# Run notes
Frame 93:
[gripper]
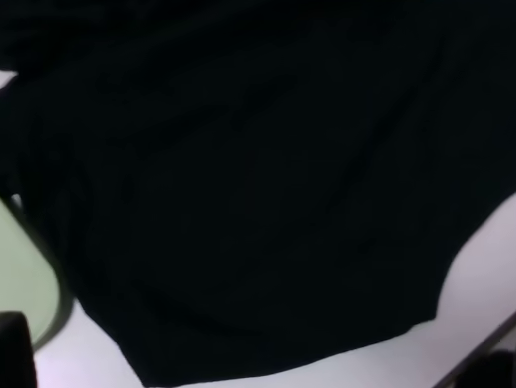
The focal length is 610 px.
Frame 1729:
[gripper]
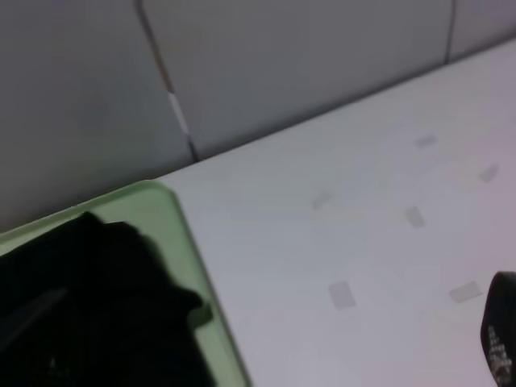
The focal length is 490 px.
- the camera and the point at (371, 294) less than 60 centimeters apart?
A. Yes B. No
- A
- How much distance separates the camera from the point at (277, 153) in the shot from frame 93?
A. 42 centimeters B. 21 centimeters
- A
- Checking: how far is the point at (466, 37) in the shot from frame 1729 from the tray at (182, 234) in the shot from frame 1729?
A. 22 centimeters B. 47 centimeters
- B
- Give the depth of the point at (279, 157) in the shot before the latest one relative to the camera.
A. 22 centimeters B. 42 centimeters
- B
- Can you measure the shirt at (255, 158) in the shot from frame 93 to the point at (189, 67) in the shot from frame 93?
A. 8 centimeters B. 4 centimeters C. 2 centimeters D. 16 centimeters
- A
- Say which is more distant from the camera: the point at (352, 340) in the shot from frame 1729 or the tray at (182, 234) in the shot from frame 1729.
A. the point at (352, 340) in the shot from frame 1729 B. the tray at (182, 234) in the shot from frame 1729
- B
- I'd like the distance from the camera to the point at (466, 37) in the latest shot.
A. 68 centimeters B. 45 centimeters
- A
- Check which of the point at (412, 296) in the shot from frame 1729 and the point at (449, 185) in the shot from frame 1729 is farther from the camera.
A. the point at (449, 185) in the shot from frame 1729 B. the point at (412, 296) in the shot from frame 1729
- A
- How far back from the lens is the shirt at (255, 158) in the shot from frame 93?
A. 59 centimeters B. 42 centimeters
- B
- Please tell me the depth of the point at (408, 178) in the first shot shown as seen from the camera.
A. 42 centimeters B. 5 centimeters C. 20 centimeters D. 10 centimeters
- A
